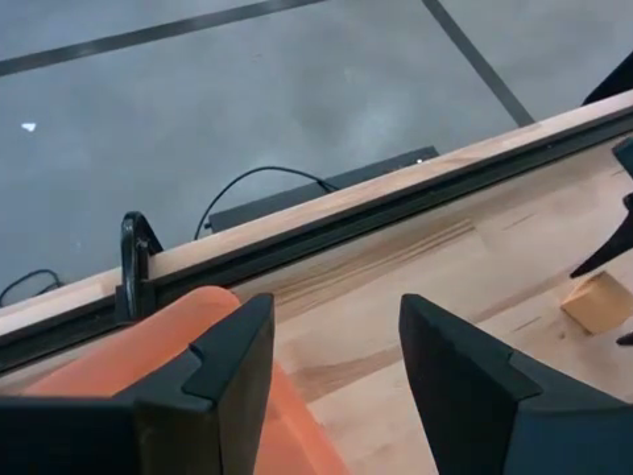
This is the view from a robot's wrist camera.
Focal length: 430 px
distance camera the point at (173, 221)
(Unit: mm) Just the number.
1286
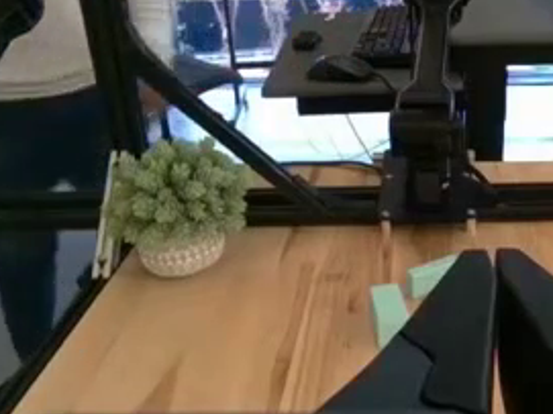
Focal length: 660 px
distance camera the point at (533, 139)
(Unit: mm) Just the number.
2789
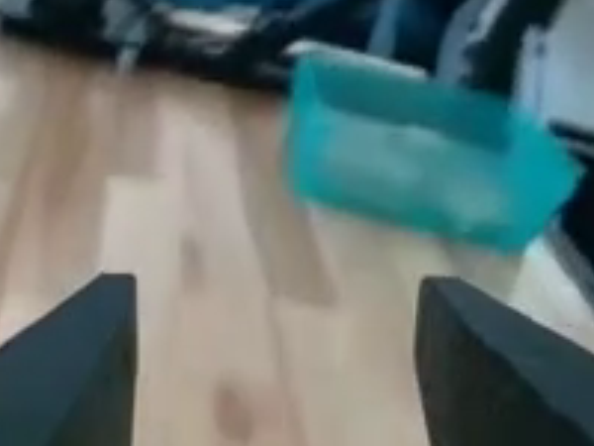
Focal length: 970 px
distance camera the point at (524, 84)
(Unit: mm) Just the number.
787
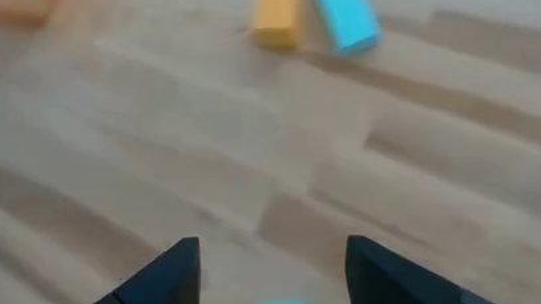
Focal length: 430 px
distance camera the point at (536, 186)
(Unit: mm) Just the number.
286
